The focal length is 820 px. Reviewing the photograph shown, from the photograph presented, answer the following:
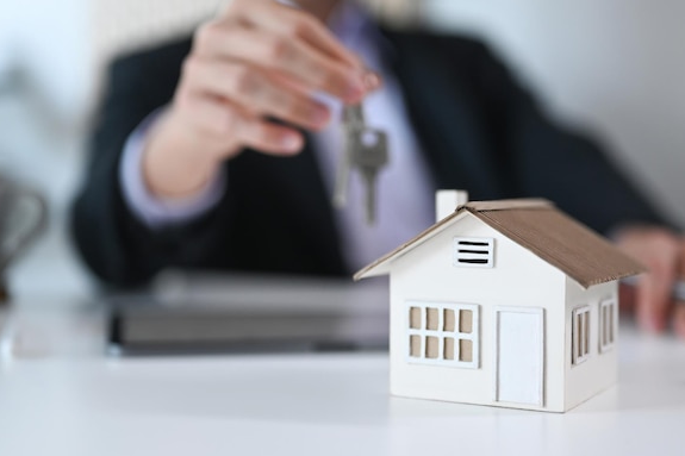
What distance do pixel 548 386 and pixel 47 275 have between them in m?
1.01

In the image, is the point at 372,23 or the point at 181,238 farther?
the point at 372,23

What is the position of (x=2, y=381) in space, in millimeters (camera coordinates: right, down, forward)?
(-211, 95, 509)

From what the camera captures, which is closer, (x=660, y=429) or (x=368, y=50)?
(x=660, y=429)

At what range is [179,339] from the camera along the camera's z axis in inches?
24.5

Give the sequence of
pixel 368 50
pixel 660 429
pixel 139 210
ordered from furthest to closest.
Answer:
1. pixel 368 50
2. pixel 139 210
3. pixel 660 429

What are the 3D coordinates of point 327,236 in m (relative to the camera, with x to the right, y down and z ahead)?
(-0.02, 0.01, 1.06)

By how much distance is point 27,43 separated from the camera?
4.14ft

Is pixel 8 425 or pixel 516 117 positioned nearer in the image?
pixel 8 425

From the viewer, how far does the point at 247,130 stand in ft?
2.05

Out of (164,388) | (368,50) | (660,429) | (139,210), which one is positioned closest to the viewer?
(660,429)

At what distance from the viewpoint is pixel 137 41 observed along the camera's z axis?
127 centimetres

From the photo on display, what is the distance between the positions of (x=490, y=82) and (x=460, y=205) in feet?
2.70

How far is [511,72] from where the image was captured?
4.07ft

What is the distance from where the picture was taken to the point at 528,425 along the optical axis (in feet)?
1.32

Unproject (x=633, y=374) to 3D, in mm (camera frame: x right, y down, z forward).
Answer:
(185, 93, 527)

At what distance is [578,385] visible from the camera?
0.43 m

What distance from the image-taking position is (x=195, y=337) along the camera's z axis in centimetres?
63

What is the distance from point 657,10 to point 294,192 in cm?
60

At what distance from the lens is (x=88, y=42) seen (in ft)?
4.17

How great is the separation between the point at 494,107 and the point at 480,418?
2.77 ft

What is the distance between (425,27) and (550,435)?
1.02 m

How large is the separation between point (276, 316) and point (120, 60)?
478mm
